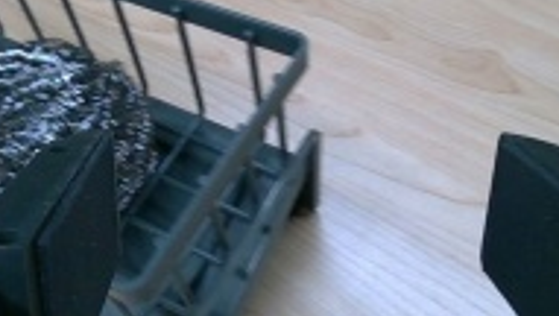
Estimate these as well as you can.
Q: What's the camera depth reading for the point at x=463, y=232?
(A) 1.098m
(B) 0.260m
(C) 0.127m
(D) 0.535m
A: B
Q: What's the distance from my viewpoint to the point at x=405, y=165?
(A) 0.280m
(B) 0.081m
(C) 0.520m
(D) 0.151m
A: A
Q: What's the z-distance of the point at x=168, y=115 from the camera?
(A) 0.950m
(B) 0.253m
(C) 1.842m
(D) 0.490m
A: B
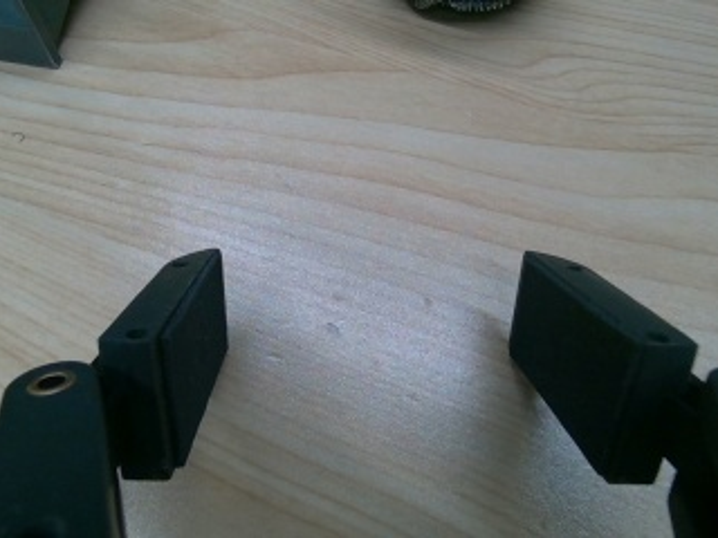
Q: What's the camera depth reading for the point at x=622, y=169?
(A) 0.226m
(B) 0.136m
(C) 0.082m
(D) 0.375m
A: B
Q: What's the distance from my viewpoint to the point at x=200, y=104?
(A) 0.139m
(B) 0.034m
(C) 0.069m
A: A
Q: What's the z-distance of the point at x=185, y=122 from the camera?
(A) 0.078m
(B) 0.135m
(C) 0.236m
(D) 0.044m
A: B
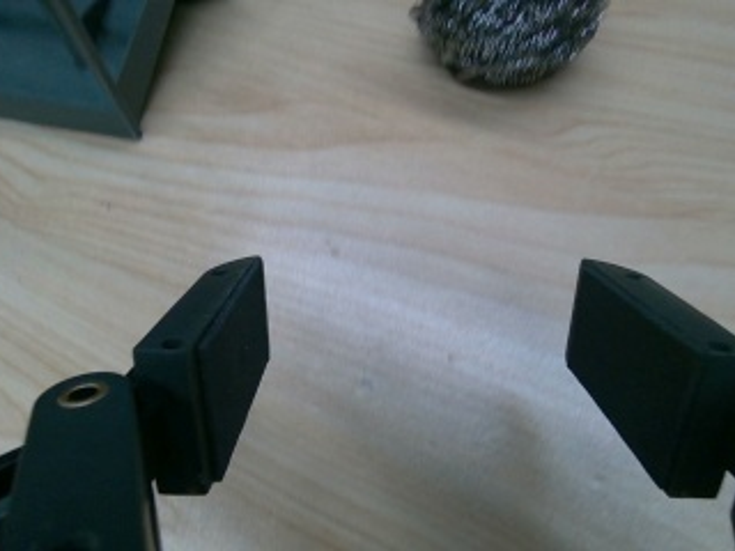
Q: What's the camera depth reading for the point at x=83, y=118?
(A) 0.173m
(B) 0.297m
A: A
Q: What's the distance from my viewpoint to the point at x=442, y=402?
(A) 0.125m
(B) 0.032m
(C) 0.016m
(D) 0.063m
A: A
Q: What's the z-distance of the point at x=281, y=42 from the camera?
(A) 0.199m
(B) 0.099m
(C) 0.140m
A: A
